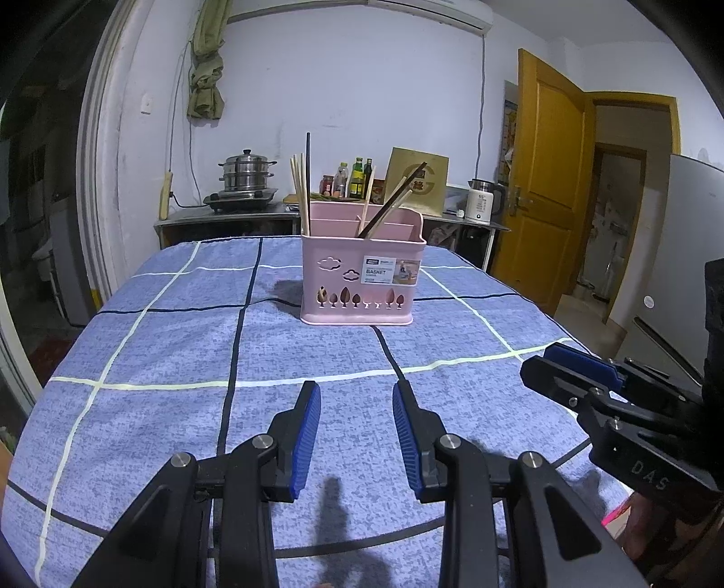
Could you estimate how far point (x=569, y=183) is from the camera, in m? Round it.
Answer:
Maybe 1.32 metres.
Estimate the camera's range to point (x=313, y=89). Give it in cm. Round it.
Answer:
About 124 centimetres.
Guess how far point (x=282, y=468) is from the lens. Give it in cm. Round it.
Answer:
It's roughly 7 centimetres from the lens.
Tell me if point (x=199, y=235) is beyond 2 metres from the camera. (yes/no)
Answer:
no
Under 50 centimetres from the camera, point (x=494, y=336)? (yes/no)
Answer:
yes
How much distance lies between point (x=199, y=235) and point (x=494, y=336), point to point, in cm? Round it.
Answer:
approx 144 centimetres
